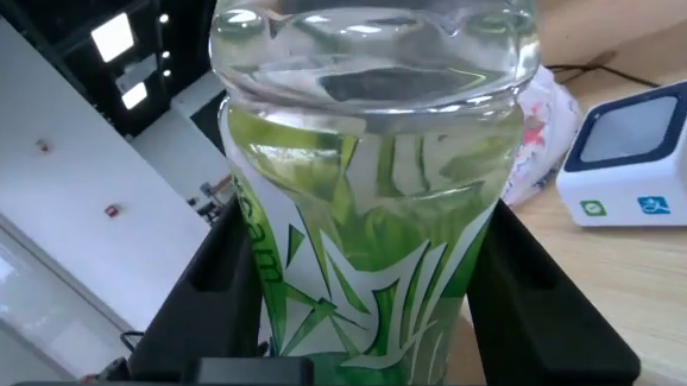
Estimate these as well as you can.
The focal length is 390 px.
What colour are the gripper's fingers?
Black
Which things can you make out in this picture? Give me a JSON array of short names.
["bottle", "gripper fingers", "white device with a grey screen", "crumpled plastic bag", "wooden surface", "cable", "ceiling lights", "white wall"]
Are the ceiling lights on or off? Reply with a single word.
On
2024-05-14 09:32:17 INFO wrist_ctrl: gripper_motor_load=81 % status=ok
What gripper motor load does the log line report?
The log line reports a gripper motor load of 81 %.
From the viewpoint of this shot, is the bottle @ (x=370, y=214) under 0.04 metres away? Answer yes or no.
no
